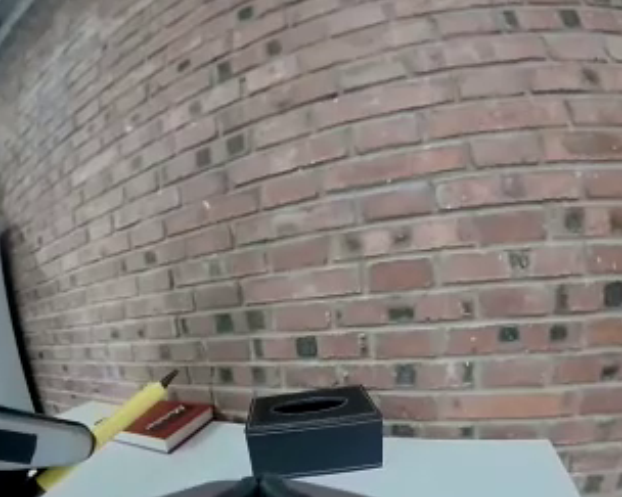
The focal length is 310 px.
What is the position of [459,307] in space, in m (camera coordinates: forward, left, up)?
(0.473, -0.238, -0.086)

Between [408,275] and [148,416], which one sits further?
[148,416]

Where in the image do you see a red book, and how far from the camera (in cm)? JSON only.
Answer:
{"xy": [162, 426], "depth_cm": 50.8}

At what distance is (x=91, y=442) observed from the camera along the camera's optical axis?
148 mm

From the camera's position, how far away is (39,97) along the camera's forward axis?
2.738 ft

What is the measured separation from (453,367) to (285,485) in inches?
18.47

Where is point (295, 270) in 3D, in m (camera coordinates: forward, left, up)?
(0.557, 0.027, -0.040)

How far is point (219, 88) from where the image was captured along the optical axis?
608 millimetres

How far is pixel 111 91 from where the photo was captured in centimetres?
71.0

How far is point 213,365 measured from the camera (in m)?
0.609

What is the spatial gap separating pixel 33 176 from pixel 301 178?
97.3cm

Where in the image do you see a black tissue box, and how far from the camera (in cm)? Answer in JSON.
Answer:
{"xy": [316, 430], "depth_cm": 38.0}

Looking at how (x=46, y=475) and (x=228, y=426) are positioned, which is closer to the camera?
(x=46, y=475)

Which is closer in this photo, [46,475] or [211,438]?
[46,475]

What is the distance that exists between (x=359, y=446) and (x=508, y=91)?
593mm

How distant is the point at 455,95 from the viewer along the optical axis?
48.1 centimetres

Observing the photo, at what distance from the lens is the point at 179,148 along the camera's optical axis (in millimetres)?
637

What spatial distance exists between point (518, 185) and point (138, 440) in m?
0.818

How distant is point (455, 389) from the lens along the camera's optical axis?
46.6 cm
